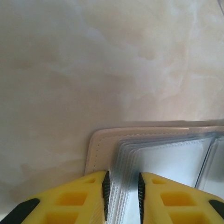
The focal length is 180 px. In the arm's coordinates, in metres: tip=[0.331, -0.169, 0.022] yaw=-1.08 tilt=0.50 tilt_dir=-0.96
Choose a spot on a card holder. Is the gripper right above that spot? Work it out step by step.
Card holder: at (99, 149)
Spot straight below the gripper: (118, 171)
Error right in the image ~ -0.010 m
Error up in the image ~ 0.018 m
Image right, in the arm's axes = (cos(yaw), sin(yaw)) = (cos(-1.08), sin(-1.08)) = (0.471, -0.882)
Image up, in the arm's axes = (-sin(yaw), cos(yaw)) = (0.882, 0.471)
Move = error right * image right + error up * image up = -0.010 * (0.471, -0.882) + 0.018 * (0.882, 0.471) = (0.011, 0.017) m
Target = tip + move = (0.331, -0.169) + (0.011, 0.017) = (0.342, -0.152) m
Distance to move = sqrt(0.011**2 + 0.017**2) = 0.02025 m
Lined up (within 0.02 m)? 0.02025 >= 0.02, so no
